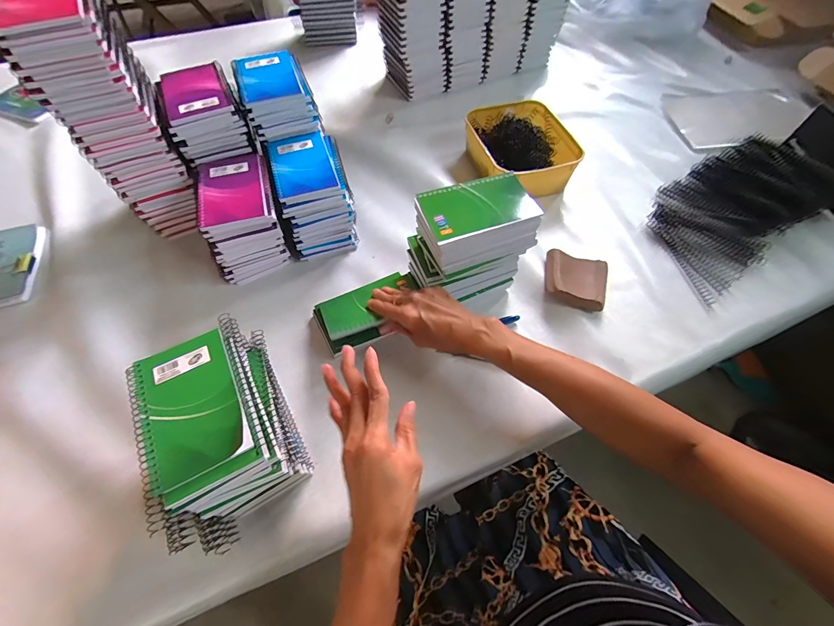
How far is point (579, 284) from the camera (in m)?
0.494
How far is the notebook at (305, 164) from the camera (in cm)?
50.4
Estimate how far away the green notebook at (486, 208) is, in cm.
42.3
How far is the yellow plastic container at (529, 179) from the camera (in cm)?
63.9
